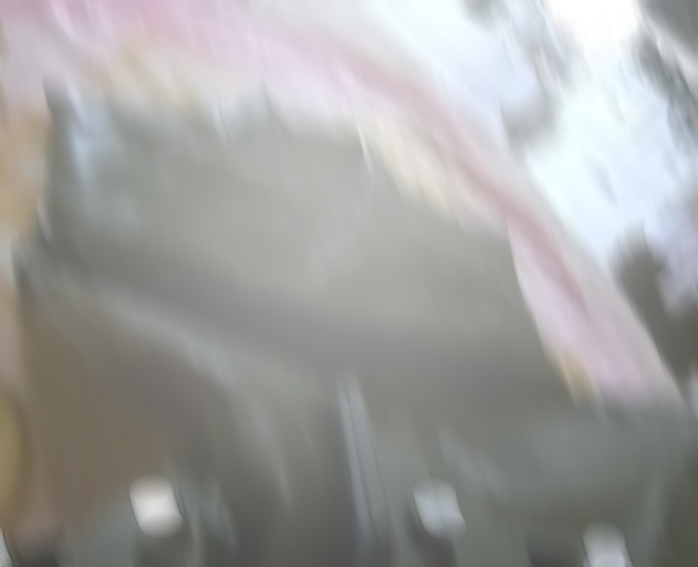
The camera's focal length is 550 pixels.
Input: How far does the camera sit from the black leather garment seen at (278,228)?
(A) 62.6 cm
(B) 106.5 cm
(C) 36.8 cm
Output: (C) 36.8 cm
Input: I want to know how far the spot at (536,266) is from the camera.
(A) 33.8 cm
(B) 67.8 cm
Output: (B) 67.8 cm
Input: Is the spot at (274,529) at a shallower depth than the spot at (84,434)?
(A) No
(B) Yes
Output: (B) Yes
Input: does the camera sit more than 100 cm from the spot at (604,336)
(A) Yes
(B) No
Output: (B) No
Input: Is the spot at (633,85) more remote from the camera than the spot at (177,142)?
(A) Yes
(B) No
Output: (A) Yes
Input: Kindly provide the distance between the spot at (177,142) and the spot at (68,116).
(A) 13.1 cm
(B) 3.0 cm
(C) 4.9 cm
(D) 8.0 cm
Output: (D) 8.0 cm
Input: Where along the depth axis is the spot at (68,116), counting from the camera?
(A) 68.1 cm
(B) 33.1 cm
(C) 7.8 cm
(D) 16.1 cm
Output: (B) 33.1 cm
